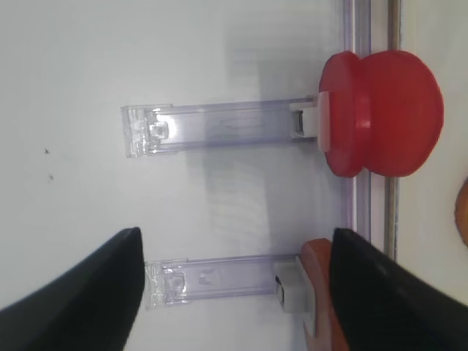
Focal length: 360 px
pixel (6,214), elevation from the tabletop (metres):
0.000
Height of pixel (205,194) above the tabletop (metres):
0.000
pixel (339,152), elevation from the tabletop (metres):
0.061
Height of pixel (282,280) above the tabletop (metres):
0.029
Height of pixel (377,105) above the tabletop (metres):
0.057
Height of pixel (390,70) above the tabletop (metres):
0.059
